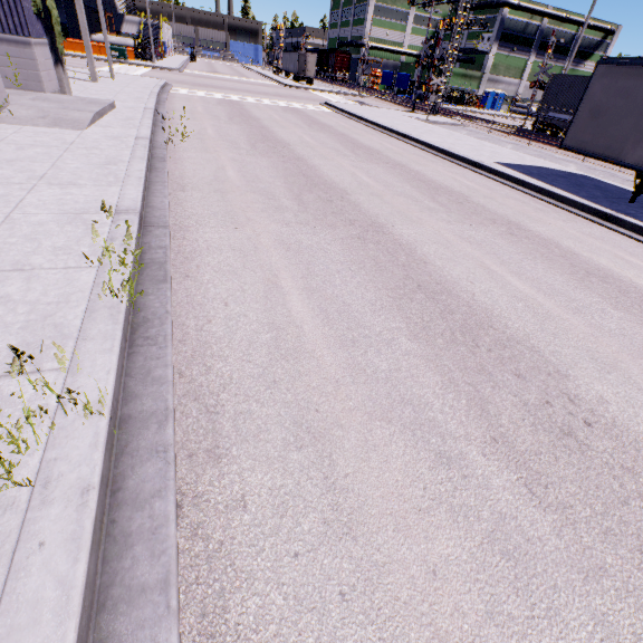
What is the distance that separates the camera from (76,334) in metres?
3.27

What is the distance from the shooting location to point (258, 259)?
17.7ft

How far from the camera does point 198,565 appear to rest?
7.17 feet

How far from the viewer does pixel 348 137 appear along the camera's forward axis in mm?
15914

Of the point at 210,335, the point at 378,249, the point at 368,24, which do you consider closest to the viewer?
the point at 210,335

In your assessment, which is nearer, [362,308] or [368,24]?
[362,308]

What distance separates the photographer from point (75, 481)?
222cm

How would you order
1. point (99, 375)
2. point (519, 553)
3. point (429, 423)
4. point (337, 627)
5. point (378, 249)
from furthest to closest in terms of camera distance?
point (378, 249), point (429, 423), point (99, 375), point (519, 553), point (337, 627)

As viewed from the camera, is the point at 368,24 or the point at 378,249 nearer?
the point at 378,249

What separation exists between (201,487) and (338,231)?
5.12 meters

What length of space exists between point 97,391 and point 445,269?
506cm

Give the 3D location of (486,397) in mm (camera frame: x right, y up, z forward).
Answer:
(1658, -763, 3548)

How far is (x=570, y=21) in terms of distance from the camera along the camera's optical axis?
178ft

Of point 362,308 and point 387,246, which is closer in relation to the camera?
point 362,308

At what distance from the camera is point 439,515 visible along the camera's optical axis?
256 cm

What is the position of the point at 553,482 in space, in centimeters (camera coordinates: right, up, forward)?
(188, -130, 286)

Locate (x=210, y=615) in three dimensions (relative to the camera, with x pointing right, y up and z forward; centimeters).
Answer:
(-60, -158, 201)

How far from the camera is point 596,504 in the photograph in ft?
9.01

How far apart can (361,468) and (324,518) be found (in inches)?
18.8

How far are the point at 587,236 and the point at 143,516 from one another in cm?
1019

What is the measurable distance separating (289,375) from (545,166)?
1645 cm

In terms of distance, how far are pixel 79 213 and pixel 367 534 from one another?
223 inches

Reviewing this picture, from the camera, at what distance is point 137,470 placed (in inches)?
99.9
